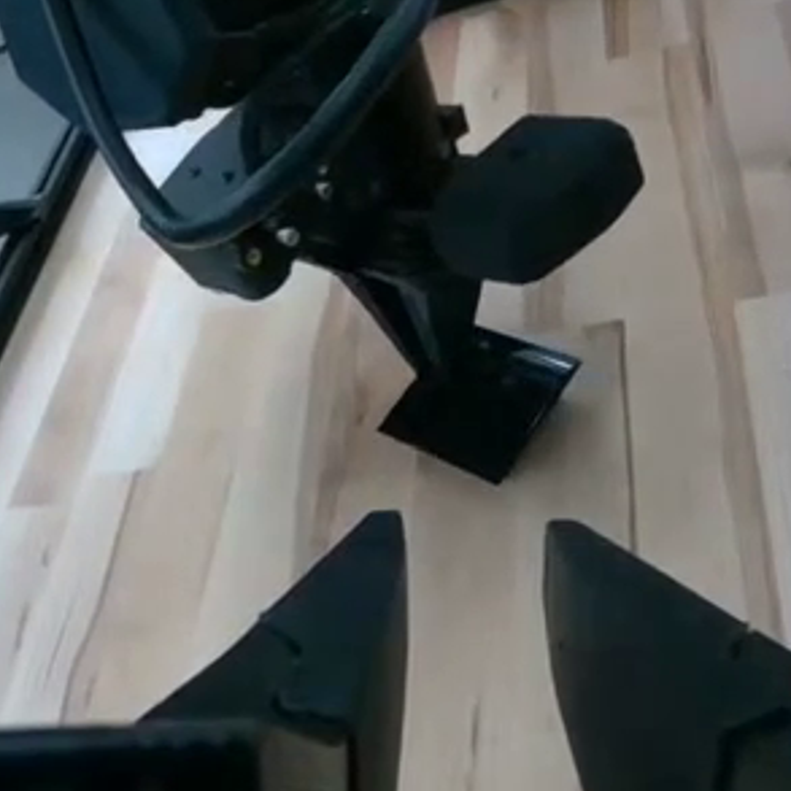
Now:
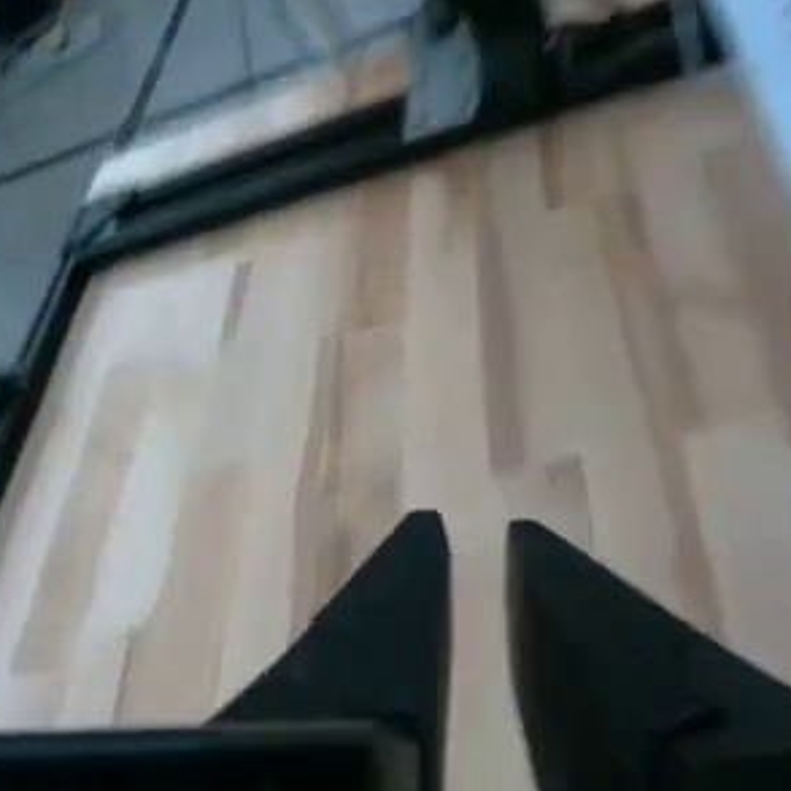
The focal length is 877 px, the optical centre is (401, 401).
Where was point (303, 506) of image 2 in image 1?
[322, 354]
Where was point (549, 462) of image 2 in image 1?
[588, 323]
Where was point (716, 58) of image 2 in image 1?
out of view
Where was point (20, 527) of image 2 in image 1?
[28, 362]
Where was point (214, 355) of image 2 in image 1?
hidden
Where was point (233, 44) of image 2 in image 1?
out of view
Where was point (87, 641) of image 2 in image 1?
[90, 478]
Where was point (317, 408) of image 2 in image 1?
hidden
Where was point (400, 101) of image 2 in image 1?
out of view
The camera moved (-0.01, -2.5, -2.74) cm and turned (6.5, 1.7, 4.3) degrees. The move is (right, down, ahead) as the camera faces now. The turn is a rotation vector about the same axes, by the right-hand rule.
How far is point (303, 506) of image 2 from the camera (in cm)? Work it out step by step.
Match in image 1: (322, 354)
Lens distortion: small
Without the rotation = (322, 354) rotated by (-6.5, -1.7, -4.3) degrees = (296, 461)
Disparity in y = 461 - 506 = -45 px
Pixels from centre = 461 - 401 = 60 px
Depth = (focal length * move down - pixels from centre * move ahead) / disparity = (877 * (-2.5) - 60 * (-2.74)) / (-45) = (-2192.5 - (-164.4)) / (-45) = -2028.1 / (-45) = 45.1 cm
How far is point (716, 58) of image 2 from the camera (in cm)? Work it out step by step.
Match in image 1: out of view, so can't triangulate
Depth: about 54.7 cm
